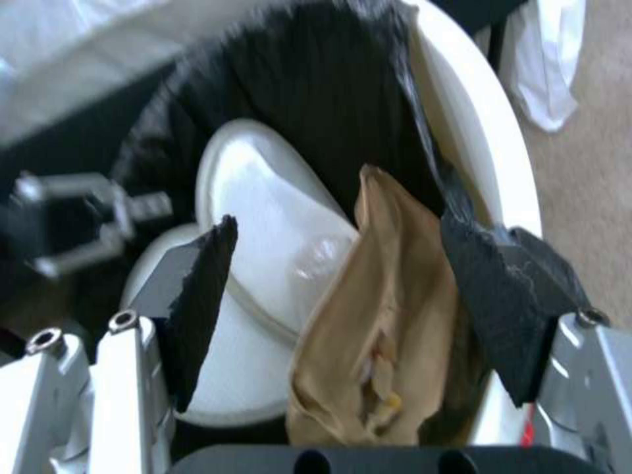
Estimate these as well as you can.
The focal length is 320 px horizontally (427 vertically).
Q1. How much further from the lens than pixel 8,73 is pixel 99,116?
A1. Around 6.7 centimetres.

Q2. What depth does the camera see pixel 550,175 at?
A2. Around 59.4 centimetres.

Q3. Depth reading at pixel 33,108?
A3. Around 38.2 centimetres.

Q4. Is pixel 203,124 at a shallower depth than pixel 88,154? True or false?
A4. True.

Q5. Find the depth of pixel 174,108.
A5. Around 23.9 centimetres.

